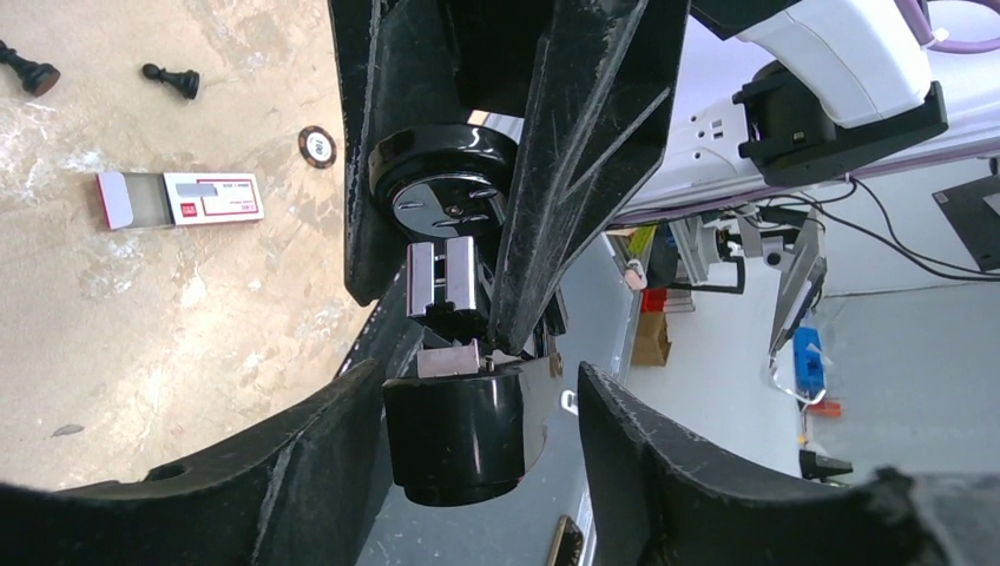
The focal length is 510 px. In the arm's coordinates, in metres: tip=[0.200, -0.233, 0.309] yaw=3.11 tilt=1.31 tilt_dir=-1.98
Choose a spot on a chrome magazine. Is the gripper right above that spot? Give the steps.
Chrome magazine: pixel (442, 277)
Going straight down, the gripper lands at: (103, 398)
Gap right in the image ≈ -0.039 m (as if seen from straight overhead; perspective puts the point's pixel right of the landing spot)
Gap up in the image ≈ 0.015 m
Image right, in the arm's axes = (cos(yaw), sin(yaw)) = (cos(3.11), sin(3.11)) = (-1.000, 0.032)
Image up, in the arm's axes = (-sin(yaw), cos(yaw)) = (-0.032, -1.000)
Move = gap right × image right + gap up × image up = -0.039 × (-1.000, 0.032) + 0.015 × (-0.032, -1.000) = (0.039, -0.016) m
New position = tip + move = (0.200, -0.233) + (0.039, -0.016) = (0.239, -0.249) m
Length of the move = √(0.039² + (-0.016)²) = 0.042 m
Lined up (within 0.02 m)? 0.042 ≥ 0.02, so no
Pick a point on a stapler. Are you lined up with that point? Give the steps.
Stapler: pixel (454, 436)
Going straight down, the gripper lands at: (103, 398)
Gap right in the image ≈ -0.042 m (as if seen from straight overhead; perspective puts the point's pixel right of the landing spot)
Gap up in the image ≈ -0.018 m
Image right, in the arm's axes = (cos(yaw), sin(yaw)) = (cos(3.11), sin(3.11)) = (-1.000, 0.032)
Image up, in the arm's axes = (-sin(yaw), cos(yaw)) = (-0.032, -1.000)
Move = gap right × image right + gap up × image up = -0.042 × (-1.000, 0.032) + (-0.018) × (-0.032, -1.000) = (0.043, 0.017) m
New position = tip + move = (0.200, -0.233) + (0.043, 0.017) = (0.243, -0.216) m
Length of the move = √(0.043² + 0.017²) = 0.046 m
Lined up (within 0.02 m)? 0.046 ≥ 0.02, so no
